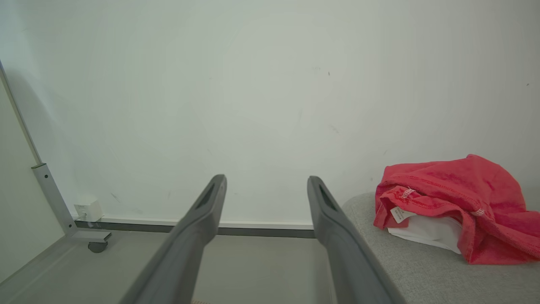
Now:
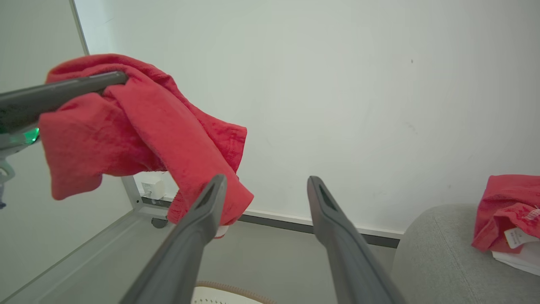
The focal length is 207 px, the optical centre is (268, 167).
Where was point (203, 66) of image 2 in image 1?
[135, 77]
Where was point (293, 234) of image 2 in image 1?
[244, 238]
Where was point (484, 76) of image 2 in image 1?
[385, 85]
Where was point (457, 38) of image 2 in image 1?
[361, 54]
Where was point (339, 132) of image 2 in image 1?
[275, 138]
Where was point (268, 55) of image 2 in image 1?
[202, 67]
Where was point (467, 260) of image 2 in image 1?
[371, 237]
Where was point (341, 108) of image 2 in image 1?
[273, 116]
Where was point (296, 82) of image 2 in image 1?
[230, 93]
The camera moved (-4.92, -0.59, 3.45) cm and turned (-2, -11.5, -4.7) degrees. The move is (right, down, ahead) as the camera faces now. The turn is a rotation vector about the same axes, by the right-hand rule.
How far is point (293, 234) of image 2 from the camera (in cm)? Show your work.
Same point in image 1: (244, 238)
Lens distortion: small
Without the rotation = (244, 238) rotated by (2, 11.5, 4.7) degrees = (280, 229)
Shift in x = 280 - 293 = -13 px
Pixels from centre = 280 - 268 = 12 px
Depth = (focal length * move right - pixels from centre * move ahead) / shift = (207 * (-4.92) - 12 * 3.45) / (-13) = (-1018.44 - 41.4) / (-13) = -1059.84 / (-13) = 81.5 cm
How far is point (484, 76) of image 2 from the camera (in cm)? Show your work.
Same point in image 1: (385, 85)
Lens distortion: too large to triangulate
Depth by eye ~ 45.0 cm
